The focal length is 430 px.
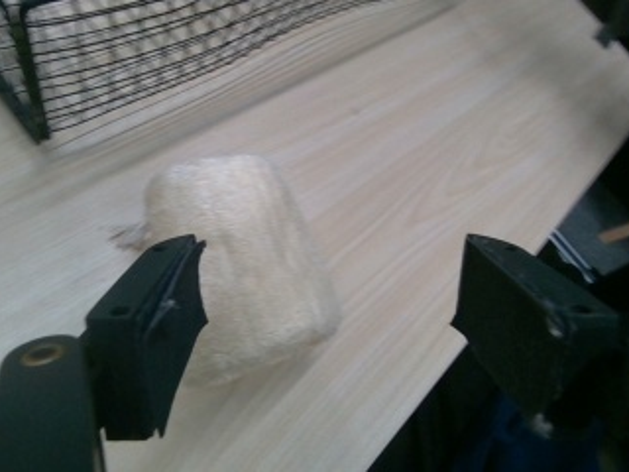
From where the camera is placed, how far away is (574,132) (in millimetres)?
384

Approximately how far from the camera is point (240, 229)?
148 mm

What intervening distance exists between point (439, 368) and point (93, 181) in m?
0.20

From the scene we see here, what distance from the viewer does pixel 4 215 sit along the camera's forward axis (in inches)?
6.65

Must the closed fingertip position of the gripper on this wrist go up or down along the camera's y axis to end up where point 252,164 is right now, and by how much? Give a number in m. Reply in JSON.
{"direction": "up", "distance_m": 0.034}

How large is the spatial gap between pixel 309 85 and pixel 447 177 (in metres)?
0.11

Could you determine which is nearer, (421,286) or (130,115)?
(130,115)

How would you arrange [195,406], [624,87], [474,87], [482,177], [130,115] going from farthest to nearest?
[624,87] > [474,87] > [482,177] > [130,115] > [195,406]

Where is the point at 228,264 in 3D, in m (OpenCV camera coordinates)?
(-0.029, 0.010, 0.144)

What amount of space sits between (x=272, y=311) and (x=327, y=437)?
0.287 ft

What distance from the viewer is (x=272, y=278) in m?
0.14

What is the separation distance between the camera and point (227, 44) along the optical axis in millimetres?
254

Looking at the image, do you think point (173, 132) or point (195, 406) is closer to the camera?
point (195, 406)

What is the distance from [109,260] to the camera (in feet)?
0.59

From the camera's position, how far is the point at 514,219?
304 mm

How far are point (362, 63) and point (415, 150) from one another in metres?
0.07

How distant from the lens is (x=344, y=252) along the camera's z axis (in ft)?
0.77

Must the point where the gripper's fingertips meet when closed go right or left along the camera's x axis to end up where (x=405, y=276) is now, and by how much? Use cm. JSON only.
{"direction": "right", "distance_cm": 4.8}

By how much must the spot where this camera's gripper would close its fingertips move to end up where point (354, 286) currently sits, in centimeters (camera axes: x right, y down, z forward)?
(1.8, 2.0, 11.6)

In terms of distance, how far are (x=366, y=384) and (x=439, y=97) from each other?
220 mm

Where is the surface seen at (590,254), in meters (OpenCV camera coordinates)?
(0.828, 0.056, 1.326)

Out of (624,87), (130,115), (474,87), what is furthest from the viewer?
(624,87)

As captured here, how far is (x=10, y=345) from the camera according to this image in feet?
0.50

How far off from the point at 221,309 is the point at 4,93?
150 millimetres

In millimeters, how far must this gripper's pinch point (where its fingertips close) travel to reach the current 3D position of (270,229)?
45

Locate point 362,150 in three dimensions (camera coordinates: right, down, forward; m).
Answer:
(0.030, -0.054, 0.269)
